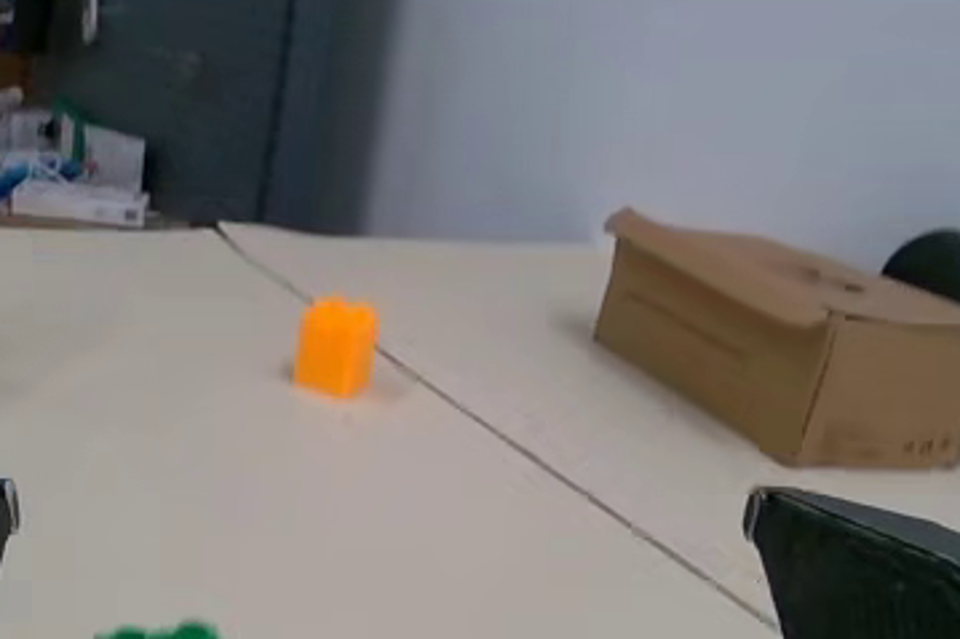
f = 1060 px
width (the orange cube):
3.8 centimeters
the orange cube camera distance:
51.9 centimeters
